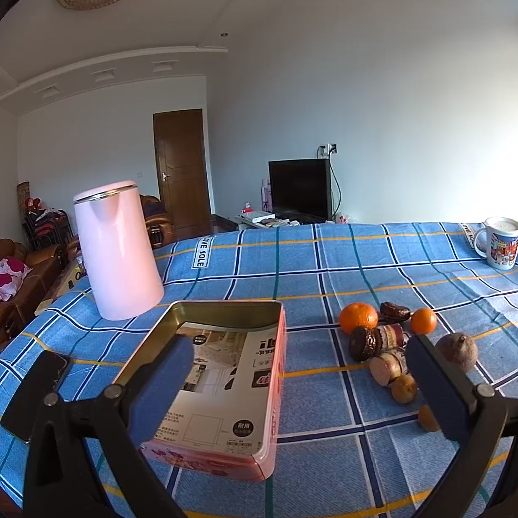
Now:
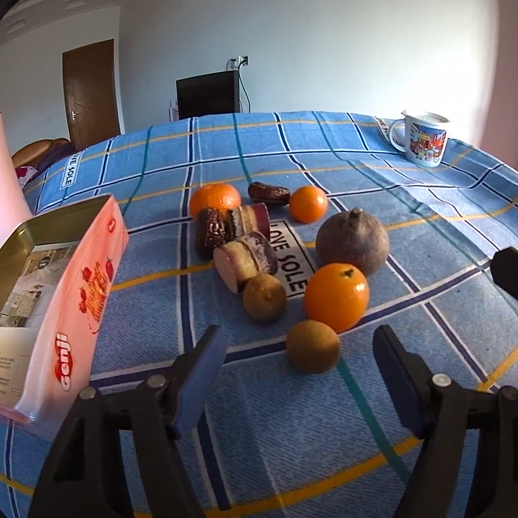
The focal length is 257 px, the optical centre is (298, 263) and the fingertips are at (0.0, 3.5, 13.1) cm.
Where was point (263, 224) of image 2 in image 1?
[399, 339]
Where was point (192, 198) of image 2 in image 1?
[342, 312]
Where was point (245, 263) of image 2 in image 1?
[395, 368]
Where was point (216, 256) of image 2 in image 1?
[373, 362]
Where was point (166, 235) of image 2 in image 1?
[321, 338]
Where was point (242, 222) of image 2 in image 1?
[387, 338]
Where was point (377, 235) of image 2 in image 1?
[471, 350]
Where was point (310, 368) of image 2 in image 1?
[430, 429]
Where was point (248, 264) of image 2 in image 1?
[396, 368]
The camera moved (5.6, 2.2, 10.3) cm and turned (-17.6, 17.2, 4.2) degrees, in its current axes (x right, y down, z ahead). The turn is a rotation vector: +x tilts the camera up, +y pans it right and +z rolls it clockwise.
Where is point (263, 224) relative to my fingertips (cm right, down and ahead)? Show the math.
Same point in image 1: (399, 339)
Lens distortion: too large to triangulate
Depth ≈ 18.4 cm
Right of the camera = (x - centre x) · depth / focal length = (263 - 298) · 18.4 / 257 = -2.5 cm
Down from the camera = (y - centre y) · depth / focal length = (224 - 263) · 18.4 / 257 = -2.8 cm
From the fingertips = (right, down, depth) - fingertips = (-2.5, -2.8, 18.4) - (0.0, 3.5, 13.1) = (-2.5, -6.3, 5.3) cm
Is that point where the fingertips would close? no
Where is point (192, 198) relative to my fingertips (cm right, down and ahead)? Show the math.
Same point in image 1: (342, 312)
Lens distortion: too large to triangulate
Depth ≈ 20.7 cm
Right of the camera ≈ -9.3 cm
Down from the camera ≈ -5.7 cm
From the fingertips = (right, down, depth) - fingertips = (-9.3, -5.7, 20.7) - (0.0, 3.5, 13.1) = (-9.3, -9.2, 7.6) cm
Is that point where the fingertips would close? no
